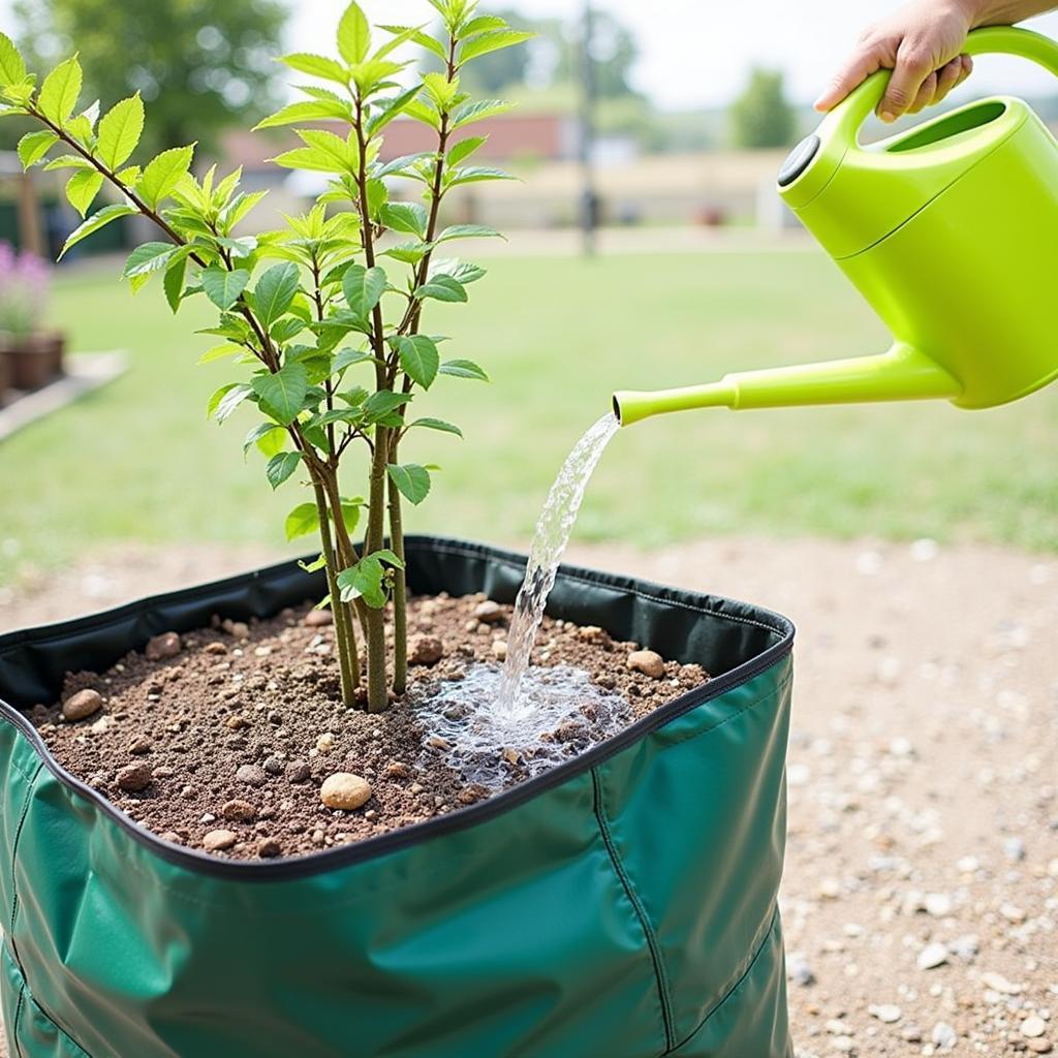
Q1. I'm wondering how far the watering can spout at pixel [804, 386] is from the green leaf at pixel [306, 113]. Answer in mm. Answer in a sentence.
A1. The distance from the green leaf at pixel [306, 113] to the watering can spout at pixel [804, 386] is 338 millimeters.

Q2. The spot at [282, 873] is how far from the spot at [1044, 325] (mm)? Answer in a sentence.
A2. The distance separating the spot at [1044, 325] and the spot at [282, 873] is roughly 575 millimeters.

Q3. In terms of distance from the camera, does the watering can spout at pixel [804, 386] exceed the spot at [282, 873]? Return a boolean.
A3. True

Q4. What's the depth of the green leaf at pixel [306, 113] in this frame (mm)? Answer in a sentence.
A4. In camera coordinates, the green leaf at pixel [306, 113] has a depth of 962 millimeters.

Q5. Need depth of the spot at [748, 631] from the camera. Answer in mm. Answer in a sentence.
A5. In camera coordinates, the spot at [748, 631] has a depth of 1090 millimeters.

